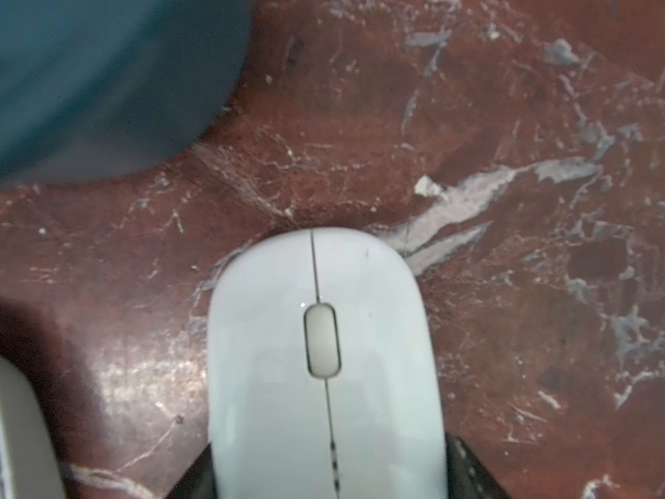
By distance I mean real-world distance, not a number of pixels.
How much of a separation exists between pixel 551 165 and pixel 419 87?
0.048 m

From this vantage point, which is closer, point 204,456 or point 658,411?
point 204,456

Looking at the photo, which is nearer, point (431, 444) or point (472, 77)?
point (431, 444)

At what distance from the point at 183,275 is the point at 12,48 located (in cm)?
6.8

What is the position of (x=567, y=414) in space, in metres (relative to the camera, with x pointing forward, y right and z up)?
(0.114, 0.082, -0.054)

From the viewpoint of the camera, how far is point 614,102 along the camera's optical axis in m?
0.105

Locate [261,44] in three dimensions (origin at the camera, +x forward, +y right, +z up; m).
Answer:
(0.096, -0.020, 0.053)

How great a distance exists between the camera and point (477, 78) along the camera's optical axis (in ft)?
0.332

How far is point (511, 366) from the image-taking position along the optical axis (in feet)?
0.363

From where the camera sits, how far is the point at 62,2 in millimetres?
88

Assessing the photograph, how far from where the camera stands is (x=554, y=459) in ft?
0.378

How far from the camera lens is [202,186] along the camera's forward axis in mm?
97

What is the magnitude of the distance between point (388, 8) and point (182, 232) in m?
0.084

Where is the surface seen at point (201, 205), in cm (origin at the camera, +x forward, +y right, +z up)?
(9.8, -3.8, 1.2)

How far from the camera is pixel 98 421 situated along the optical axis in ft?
0.330

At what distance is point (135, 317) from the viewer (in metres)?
0.099

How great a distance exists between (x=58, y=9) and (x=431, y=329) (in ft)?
0.432

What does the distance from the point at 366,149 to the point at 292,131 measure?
0.022 metres

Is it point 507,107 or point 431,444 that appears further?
point 507,107

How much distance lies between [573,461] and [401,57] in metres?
0.140

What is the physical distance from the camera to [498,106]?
103 millimetres
